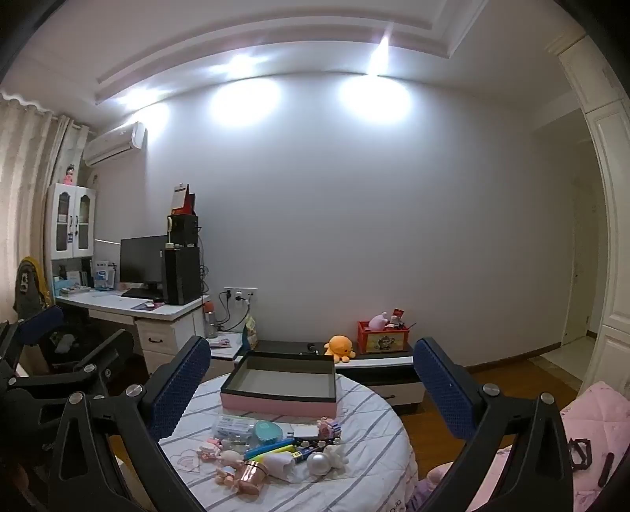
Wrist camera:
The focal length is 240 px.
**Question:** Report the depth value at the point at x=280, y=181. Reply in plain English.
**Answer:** The z-distance from the camera to the point at x=280, y=181 is 1.625 m.

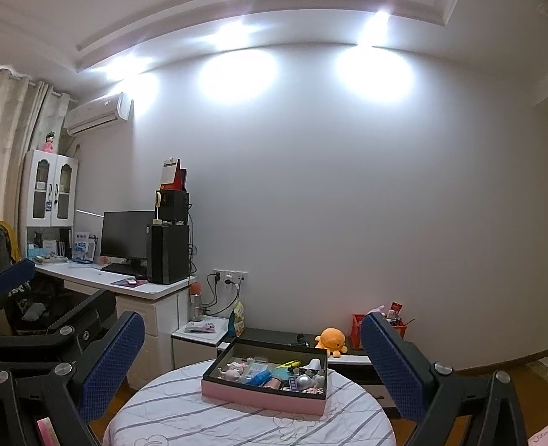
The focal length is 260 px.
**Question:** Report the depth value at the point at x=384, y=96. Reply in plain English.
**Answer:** The z-distance from the camera to the point at x=384, y=96 is 1.606 m.

